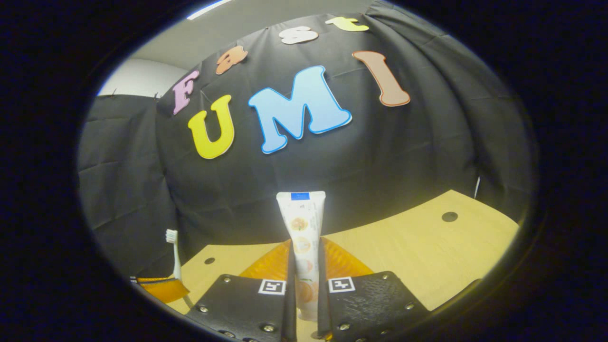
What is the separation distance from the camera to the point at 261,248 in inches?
18.84

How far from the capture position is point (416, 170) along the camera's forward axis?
45.0cm

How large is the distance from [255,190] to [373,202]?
466 millimetres

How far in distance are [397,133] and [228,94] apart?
83.3 cm

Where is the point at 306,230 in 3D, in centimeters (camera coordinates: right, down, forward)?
(0.1, 5.5, 12.8)

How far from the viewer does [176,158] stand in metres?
0.721

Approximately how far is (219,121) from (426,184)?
0.991 metres

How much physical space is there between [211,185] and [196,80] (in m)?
0.904

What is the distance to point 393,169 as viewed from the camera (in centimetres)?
47.0

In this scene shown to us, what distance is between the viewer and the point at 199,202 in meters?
0.693

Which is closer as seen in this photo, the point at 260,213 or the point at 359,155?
the point at 359,155

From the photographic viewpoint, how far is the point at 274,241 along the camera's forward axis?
615 millimetres

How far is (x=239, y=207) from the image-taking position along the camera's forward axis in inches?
25.01

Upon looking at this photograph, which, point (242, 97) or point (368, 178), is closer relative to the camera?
point (368, 178)

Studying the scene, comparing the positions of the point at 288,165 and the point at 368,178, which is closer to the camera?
the point at 368,178

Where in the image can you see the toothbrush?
(176, 263)

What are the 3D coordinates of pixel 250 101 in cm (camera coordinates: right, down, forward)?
(-25.2, -38.8, 60.2)

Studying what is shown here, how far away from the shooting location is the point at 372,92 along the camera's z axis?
1.466 feet
